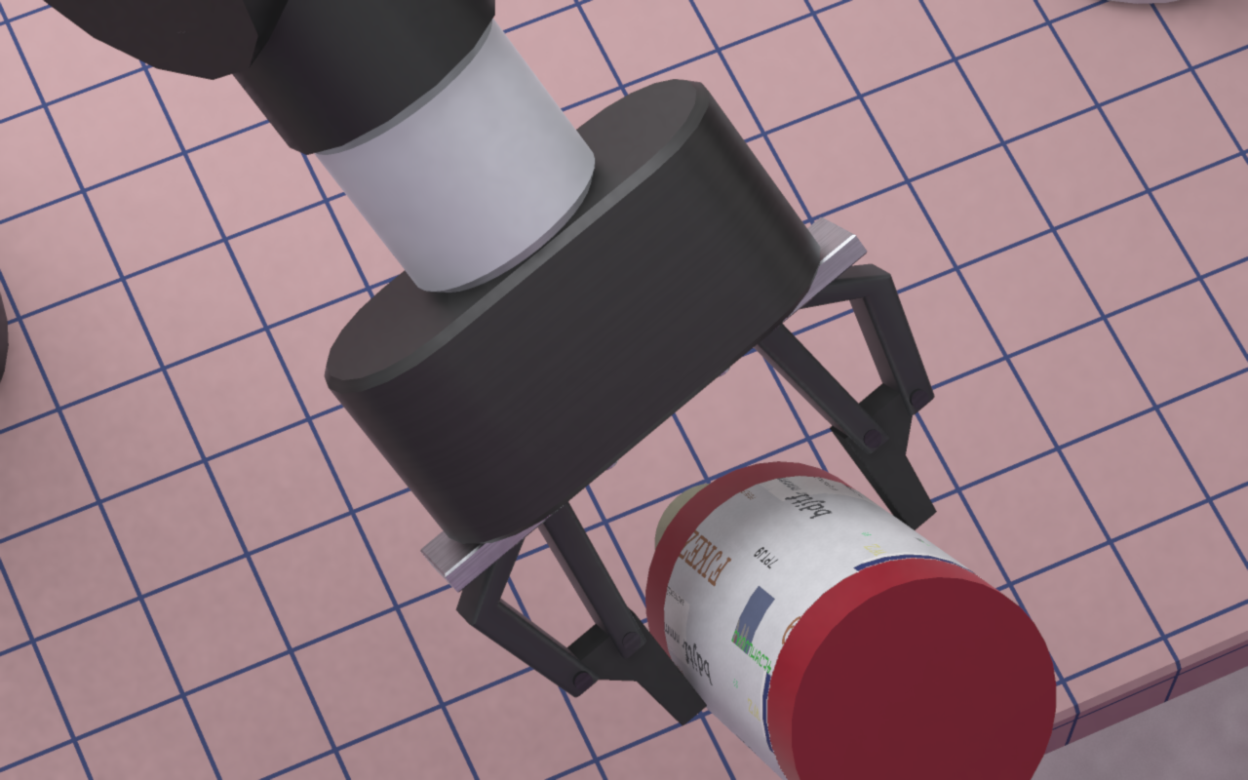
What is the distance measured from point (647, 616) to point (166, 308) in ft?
0.845

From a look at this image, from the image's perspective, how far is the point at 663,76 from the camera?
1151 millimetres

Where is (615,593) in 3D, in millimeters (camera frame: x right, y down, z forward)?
(-2, 48, 871)

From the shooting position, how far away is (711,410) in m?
1.100

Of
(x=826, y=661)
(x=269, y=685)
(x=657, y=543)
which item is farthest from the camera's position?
(x=269, y=685)

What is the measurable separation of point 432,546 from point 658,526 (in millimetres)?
104

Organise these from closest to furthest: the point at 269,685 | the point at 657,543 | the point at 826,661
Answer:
1. the point at 826,661
2. the point at 657,543
3. the point at 269,685

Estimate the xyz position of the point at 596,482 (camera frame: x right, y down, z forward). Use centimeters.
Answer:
(-0.8, 2.7, 108.9)

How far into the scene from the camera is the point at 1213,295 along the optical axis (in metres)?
1.121

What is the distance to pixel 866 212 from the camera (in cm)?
113.1

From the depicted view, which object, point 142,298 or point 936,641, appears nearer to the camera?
point 936,641

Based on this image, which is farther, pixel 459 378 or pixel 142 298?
pixel 142 298

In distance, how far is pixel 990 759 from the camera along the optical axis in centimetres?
84.1

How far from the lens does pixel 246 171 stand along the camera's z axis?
3.717ft

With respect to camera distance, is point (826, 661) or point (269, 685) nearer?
point (826, 661)

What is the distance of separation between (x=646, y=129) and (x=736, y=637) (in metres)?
0.120

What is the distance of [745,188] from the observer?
0.843 m

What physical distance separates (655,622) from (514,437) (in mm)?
94

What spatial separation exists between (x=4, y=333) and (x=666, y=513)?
0.796 feet

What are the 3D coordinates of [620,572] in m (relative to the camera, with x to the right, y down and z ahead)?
(-0.001, 0.054, 1.076)

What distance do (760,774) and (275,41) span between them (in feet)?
1.094

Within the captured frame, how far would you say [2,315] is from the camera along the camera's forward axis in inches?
42.89

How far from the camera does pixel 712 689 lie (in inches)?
34.42
